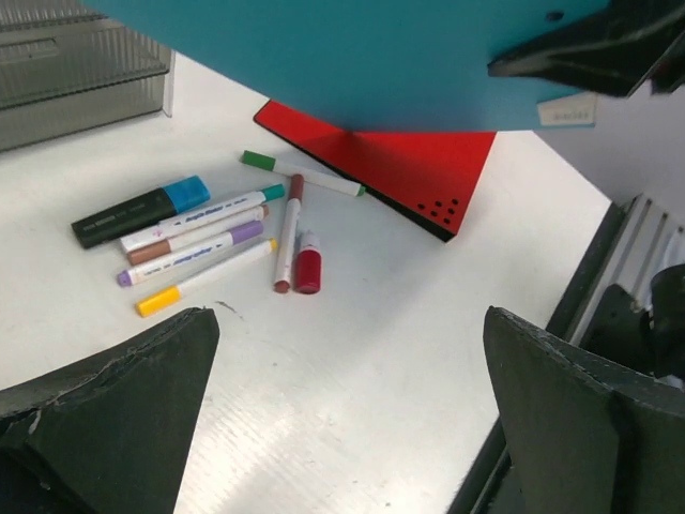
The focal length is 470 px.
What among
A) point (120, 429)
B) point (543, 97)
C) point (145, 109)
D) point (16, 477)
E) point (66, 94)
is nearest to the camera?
point (16, 477)

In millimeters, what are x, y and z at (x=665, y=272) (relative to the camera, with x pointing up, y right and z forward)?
(-14, 293, 411)

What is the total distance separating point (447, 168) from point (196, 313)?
423 millimetres

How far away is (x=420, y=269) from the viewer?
454 mm

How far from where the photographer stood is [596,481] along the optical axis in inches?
3.12

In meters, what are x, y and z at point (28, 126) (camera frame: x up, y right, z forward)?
(0.098, -0.236, 0.351)

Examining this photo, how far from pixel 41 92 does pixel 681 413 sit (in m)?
0.40

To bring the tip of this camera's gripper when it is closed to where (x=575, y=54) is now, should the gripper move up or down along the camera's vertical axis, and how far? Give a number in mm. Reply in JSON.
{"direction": "up", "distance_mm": 126}

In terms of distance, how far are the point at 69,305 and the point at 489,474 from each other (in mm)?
350

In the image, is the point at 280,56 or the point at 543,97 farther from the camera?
the point at 543,97

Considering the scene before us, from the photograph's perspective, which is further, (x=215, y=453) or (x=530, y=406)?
(x=215, y=453)

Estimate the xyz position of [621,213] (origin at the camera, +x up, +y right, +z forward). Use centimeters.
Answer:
(6.0, 38.9, 63.5)

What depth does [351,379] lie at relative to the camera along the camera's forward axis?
1.231 feet

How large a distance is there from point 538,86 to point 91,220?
332 millimetres

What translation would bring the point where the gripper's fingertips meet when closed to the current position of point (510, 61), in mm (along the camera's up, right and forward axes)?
(131, 94, 112)

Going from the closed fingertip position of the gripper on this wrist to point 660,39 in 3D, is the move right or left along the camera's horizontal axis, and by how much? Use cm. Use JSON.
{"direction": "right", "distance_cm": 14.7}

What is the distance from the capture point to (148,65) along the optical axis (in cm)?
37.1

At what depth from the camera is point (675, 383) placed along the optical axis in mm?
416

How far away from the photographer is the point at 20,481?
64mm

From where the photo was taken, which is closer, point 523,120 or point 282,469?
point 282,469

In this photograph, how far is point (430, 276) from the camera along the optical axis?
17.91 inches

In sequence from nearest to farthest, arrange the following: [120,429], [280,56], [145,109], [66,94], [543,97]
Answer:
[120,429]
[280,56]
[543,97]
[66,94]
[145,109]

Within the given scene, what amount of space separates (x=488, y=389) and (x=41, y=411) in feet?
1.32

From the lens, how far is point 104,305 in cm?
33.7

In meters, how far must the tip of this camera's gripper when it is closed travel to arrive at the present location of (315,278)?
0.24

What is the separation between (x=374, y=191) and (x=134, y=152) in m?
0.22

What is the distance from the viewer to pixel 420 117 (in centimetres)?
40.2
